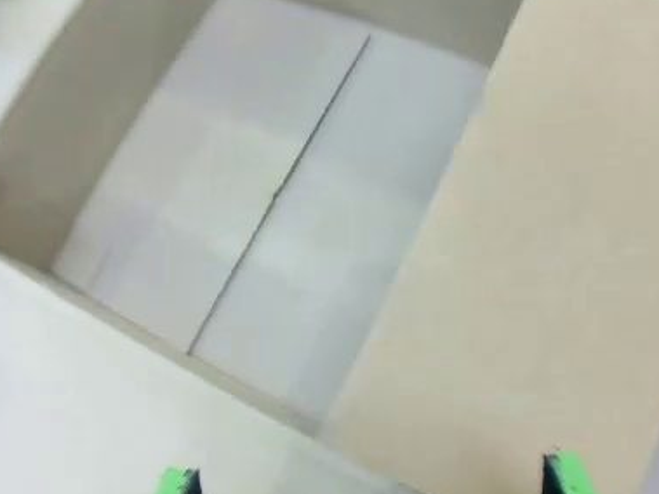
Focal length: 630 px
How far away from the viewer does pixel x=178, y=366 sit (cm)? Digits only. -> 26
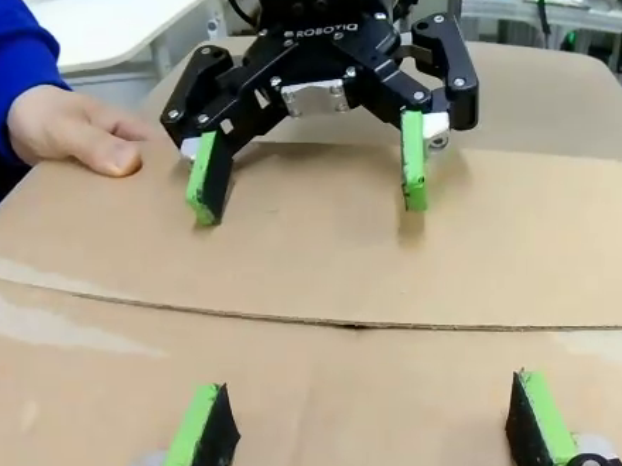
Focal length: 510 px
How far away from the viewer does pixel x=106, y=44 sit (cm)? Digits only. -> 81
